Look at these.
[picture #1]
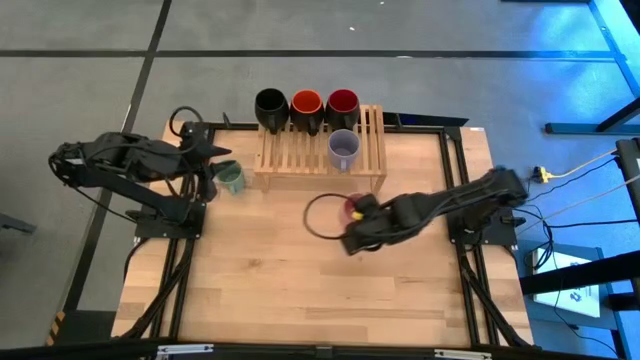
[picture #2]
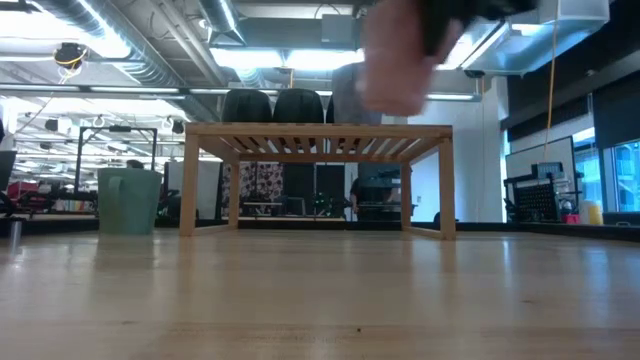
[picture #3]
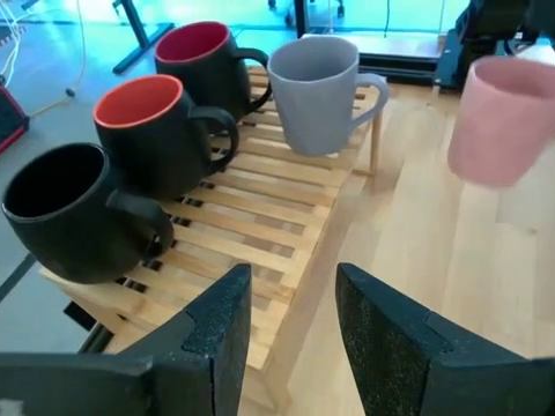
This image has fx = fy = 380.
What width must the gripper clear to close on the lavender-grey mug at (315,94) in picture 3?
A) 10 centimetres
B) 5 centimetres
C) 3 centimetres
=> A
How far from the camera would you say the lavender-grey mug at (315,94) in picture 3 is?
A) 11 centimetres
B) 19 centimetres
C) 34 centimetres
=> C
